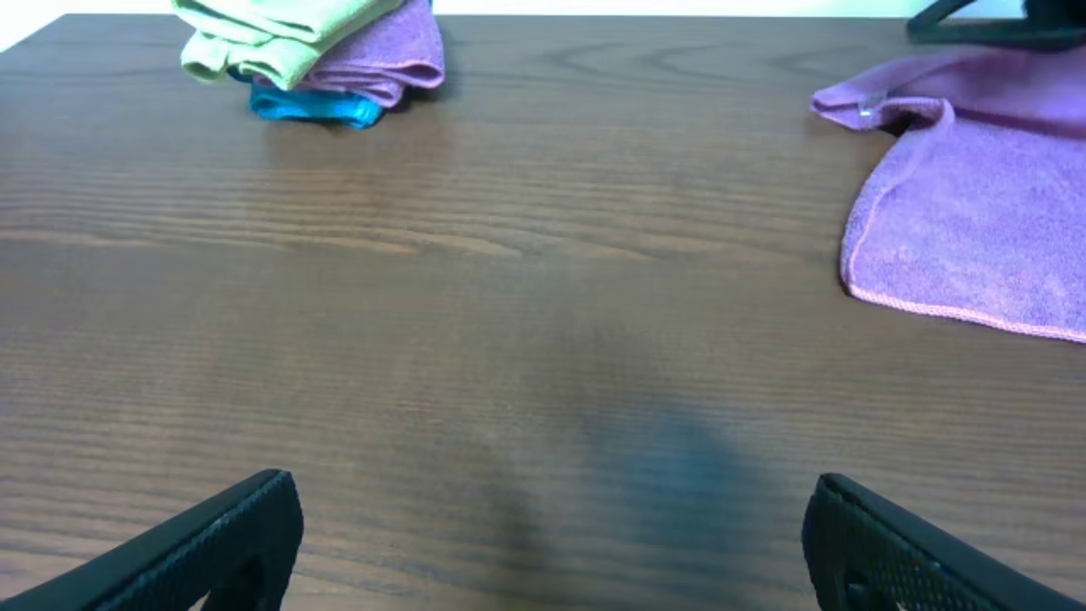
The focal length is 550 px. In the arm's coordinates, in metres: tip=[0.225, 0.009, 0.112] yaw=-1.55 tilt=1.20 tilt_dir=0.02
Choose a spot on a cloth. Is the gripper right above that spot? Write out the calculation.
Cloth: at (962, 248)
Spot straight below the gripper: below the picture
Gap right in the picture ≈ 0.237 m
Gap up in the picture ≈ 0.195 m
Picture right, in the arm's axes = (cos(yaw), sin(yaw)) = (cos(-1.55), sin(-1.55)) = (0.021, -1.000)
Picture up, in the arm's axes = (-sin(yaw), cos(yaw)) = (1.000, 0.021)
Move = gap right * picture right + gap up * picture up = 0.237 * (0.021, -1.000) + 0.195 * (1.000, 0.021) = (0.200, -0.233) m
Target = tip + move = (0.225, 0.009) + (0.200, -0.233) = (0.425, -0.224) m
Length of the move = sqrt(0.200^2 + (-0.233)^2) = 0.307 m
Lined up (within 0.02 m)? 0.307 >= 0.02, so no
